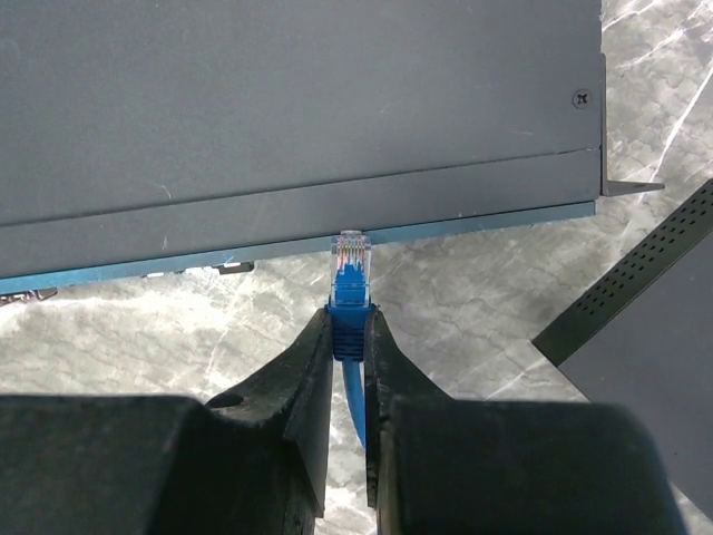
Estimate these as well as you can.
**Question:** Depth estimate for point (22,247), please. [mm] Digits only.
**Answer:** 131

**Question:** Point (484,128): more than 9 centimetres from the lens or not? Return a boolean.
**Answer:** true

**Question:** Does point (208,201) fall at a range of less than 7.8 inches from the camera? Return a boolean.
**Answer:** true

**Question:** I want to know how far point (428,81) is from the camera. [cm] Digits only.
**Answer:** 12.4

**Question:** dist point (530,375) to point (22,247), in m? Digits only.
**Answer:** 0.196

